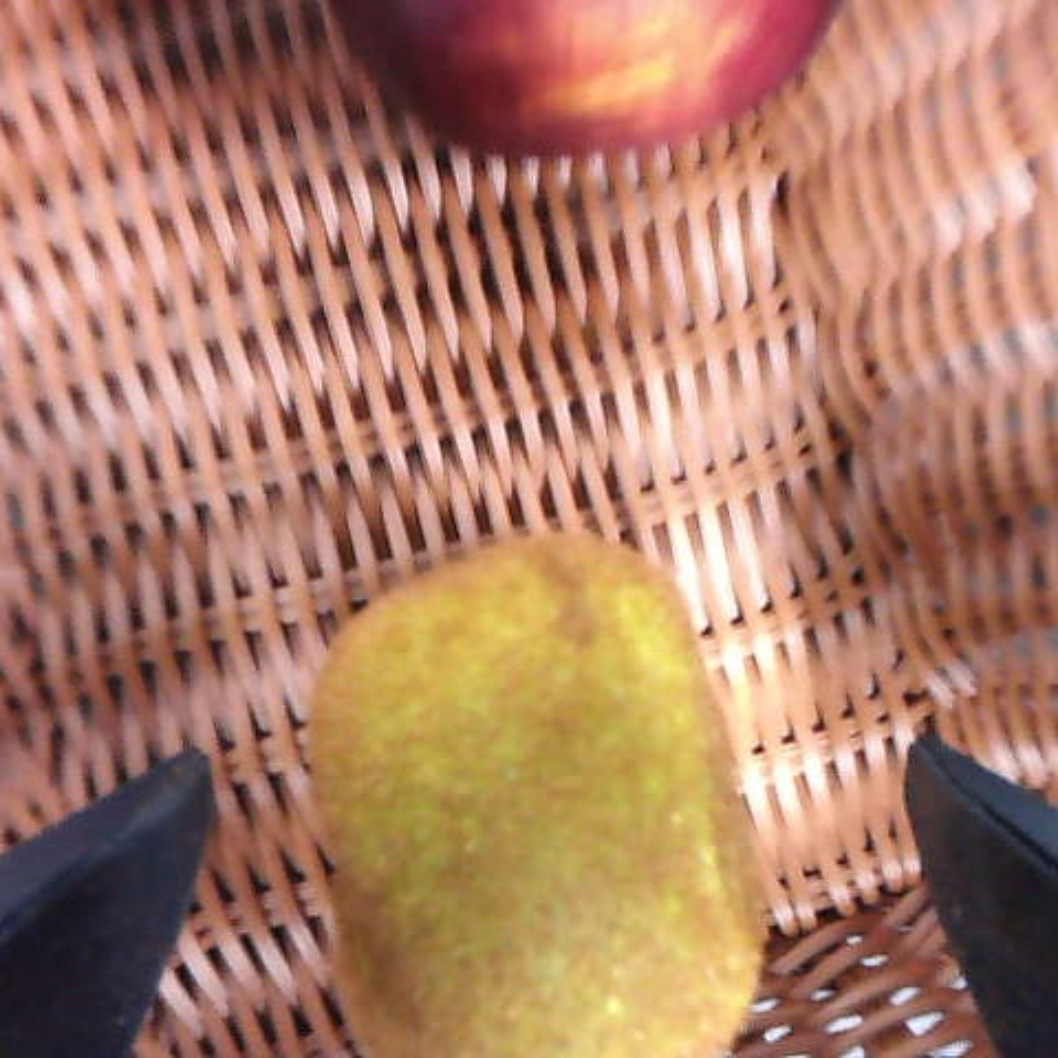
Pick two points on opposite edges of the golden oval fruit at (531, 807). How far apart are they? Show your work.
Real size ≈ 5.0 cm
Opposite edges: (322, 834), (737, 782)
Size in pixels = sqrt((737 - 322)^2 + (834 - 782)^2) = 418 px
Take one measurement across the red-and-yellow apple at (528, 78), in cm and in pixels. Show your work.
Real size ≈ 5.5 cm
Opposite edges: (375, 78), (787, 78)
Size in pixels = 787 - 375 = 412 px
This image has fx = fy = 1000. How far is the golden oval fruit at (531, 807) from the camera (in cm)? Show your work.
Depth = focal length * real size / size in pixels = 1000 * 5.0 / 418 = 12.0 cm
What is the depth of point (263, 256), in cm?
15.7
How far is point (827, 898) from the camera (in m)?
0.164
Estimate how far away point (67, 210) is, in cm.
15.5
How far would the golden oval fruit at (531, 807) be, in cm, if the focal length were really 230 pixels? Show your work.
Depth = focal length * real size / size in pixels = 230 * 5.0 / 418 = 2.8 cm
